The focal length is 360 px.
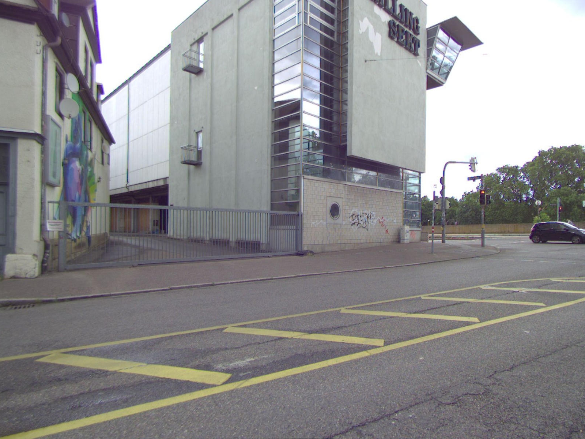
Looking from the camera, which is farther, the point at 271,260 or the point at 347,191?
the point at 347,191

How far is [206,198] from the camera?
2356 centimetres

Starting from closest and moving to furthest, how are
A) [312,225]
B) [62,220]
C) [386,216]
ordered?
1. [62,220]
2. [312,225]
3. [386,216]

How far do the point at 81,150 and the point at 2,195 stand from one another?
7.22 meters

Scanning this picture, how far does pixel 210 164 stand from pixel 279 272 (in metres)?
14.4

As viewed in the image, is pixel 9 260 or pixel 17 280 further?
pixel 9 260

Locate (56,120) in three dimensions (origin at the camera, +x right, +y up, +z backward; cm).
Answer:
(-772, 313, -1207)

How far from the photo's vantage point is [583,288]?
7.57 m

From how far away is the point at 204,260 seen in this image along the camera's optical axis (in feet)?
43.3

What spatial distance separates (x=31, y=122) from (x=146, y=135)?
26.8m

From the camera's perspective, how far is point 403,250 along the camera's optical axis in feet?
57.1

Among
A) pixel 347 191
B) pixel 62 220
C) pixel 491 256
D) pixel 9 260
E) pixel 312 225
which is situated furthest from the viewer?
pixel 347 191

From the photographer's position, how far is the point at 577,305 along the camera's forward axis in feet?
20.3

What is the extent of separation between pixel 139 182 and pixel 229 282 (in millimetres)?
30287

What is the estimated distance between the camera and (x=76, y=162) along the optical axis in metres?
15.0

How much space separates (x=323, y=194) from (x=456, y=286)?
37.2 ft

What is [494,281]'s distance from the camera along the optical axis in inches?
333

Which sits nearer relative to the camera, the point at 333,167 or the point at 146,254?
the point at 146,254

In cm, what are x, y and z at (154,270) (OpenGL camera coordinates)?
(-406, -145, -1073)

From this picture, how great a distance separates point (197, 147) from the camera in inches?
964

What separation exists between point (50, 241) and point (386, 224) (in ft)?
58.3

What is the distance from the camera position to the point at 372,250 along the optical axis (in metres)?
17.2

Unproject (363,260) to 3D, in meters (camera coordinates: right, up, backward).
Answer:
(2.81, -1.54, -14.00)
